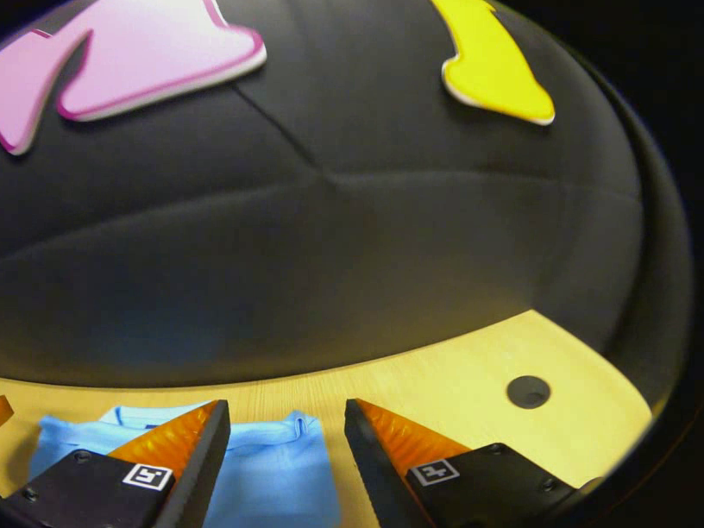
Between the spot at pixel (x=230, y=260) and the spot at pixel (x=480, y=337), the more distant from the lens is the spot at pixel (x=480, y=337).
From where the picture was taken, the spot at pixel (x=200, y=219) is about 16.6 cm away.
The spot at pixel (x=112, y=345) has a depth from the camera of 18.9 cm.
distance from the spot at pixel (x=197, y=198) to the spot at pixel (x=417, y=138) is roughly 17.3 cm
